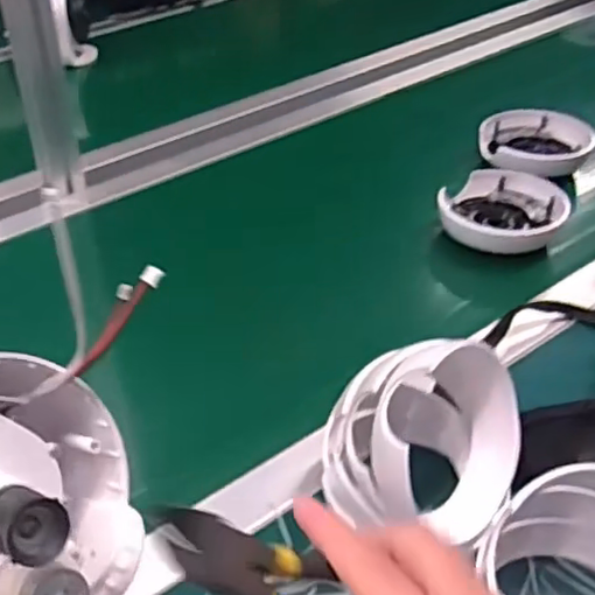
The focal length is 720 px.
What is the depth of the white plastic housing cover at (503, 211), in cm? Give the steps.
Edges: (436, 199), (570, 214)
True size: about 13.6 cm
Size in the image = sqrt((570 - 436)^2 + (214 - 199)^2) = 135 px
Distance from the camera = focal length * true size / size in the image = 720 * 13.6 / 135 = 72.5 cm
